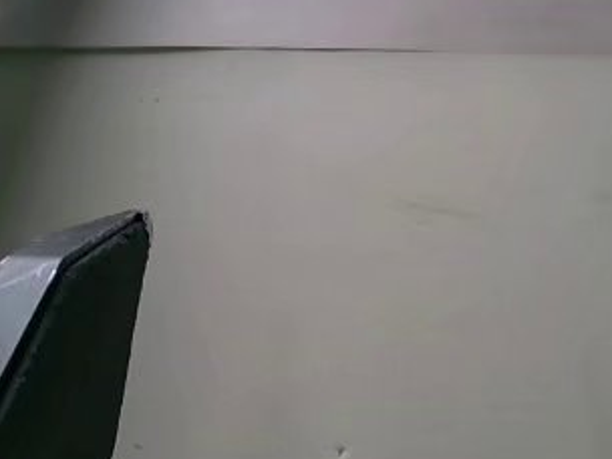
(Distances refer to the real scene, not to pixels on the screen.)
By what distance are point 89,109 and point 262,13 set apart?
8.9 centimetres

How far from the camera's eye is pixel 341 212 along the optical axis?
0.799 feet

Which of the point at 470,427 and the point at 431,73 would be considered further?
the point at 431,73

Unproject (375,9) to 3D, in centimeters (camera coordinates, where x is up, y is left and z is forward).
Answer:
(9.3, -3.0, 33.1)

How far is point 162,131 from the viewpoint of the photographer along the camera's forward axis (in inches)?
10.75

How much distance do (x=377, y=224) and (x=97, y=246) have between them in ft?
0.519

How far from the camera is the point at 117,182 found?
0.255 meters

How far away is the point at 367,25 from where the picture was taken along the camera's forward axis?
322 mm

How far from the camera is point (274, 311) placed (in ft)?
0.708

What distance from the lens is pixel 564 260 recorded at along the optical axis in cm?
22.6

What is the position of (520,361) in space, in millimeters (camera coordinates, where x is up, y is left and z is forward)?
(-34, -55, 201)

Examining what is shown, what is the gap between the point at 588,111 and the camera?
0.277 metres

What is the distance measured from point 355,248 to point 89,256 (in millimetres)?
153

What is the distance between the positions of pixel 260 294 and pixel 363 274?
0.029 m

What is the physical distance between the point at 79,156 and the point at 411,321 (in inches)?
4.89

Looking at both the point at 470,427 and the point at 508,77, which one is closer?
the point at 470,427

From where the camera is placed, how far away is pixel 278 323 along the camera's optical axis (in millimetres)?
213

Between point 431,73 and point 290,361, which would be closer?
point 290,361

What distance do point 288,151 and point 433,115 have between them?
0.054 metres

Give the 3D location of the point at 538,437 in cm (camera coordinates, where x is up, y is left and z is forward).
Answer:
(-4.9, -5.5, 18.5)

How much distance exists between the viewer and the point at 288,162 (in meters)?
0.261
